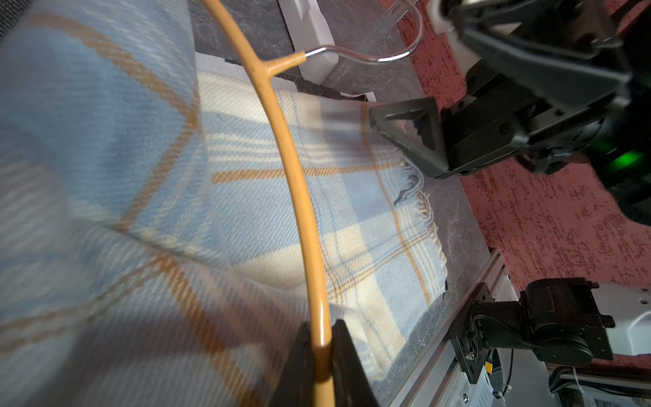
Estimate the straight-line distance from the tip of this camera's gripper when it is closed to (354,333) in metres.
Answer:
0.10

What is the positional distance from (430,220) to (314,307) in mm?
301

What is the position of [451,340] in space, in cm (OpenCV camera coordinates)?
(18.2, 18.4, 32.4)

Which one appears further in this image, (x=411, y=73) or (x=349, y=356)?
(x=411, y=73)

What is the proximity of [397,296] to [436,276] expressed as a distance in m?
0.09

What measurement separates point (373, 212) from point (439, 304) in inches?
7.74

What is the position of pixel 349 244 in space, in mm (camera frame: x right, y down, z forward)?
(25, 38, 216)

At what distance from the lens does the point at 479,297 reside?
41.6 centimetres

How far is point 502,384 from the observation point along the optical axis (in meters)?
0.37

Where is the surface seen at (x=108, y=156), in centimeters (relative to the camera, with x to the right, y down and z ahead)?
(-7.9, -1.6, 8.4)

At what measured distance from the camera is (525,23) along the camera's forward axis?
0.13m

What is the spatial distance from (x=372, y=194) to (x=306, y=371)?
214 mm

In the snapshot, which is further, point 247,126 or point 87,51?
point 247,126

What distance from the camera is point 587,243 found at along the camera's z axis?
1.647ft

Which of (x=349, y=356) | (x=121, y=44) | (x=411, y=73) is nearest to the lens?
(x=349, y=356)

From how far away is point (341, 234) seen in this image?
0.694ft

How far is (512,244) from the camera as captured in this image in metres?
0.59

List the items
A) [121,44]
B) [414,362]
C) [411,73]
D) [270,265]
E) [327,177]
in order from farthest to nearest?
1. [411,73]
2. [414,362]
3. [327,177]
4. [270,265]
5. [121,44]

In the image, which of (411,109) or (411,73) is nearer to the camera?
(411,109)

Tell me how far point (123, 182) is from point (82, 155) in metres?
0.01

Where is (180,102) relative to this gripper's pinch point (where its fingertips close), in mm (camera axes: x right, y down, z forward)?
(-70, -96, 17)

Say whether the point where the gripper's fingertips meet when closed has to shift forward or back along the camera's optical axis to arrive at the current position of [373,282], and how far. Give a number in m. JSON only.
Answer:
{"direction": "forward", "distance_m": 0.126}

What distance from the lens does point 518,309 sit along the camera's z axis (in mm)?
339

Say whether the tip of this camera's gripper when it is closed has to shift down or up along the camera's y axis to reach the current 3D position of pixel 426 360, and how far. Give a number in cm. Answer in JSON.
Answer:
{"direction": "down", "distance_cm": 13.2}

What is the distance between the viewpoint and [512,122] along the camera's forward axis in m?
0.15

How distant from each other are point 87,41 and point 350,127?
0.22 meters

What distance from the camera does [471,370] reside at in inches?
12.61
